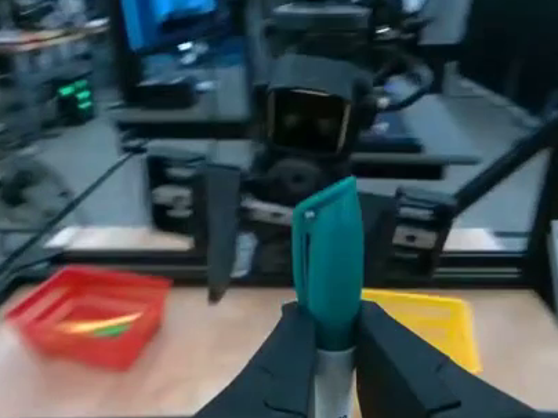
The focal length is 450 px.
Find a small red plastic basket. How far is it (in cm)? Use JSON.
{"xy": [95, 294], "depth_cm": 57.7}
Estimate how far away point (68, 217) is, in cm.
261.9
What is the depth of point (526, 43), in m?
3.365
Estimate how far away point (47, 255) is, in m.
0.671
